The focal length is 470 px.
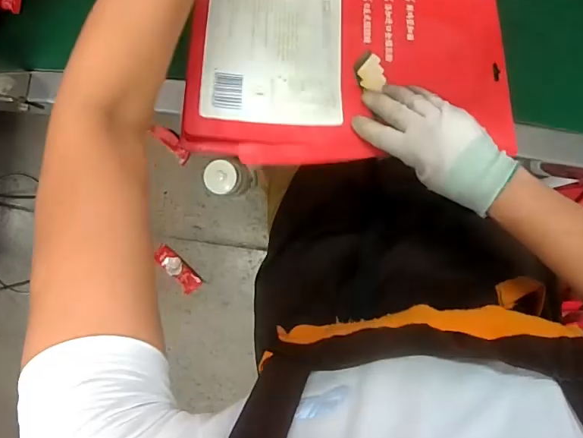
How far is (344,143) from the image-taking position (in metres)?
0.466

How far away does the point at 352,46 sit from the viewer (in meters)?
0.478

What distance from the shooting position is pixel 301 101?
1.532 feet

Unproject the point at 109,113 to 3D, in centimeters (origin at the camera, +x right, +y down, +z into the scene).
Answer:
(-12.2, -6.8, 28.8)

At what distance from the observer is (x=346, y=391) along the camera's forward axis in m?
0.259

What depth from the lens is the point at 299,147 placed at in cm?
46.3

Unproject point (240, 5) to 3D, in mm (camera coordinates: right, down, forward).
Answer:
(-57, -224, 455)

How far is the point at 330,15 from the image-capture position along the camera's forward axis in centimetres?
47.3

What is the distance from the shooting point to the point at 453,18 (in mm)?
465

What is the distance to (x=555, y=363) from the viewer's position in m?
0.242

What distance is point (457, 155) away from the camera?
387 millimetres

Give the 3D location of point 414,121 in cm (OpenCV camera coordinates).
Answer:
(11.3, -8.9, 41.0)
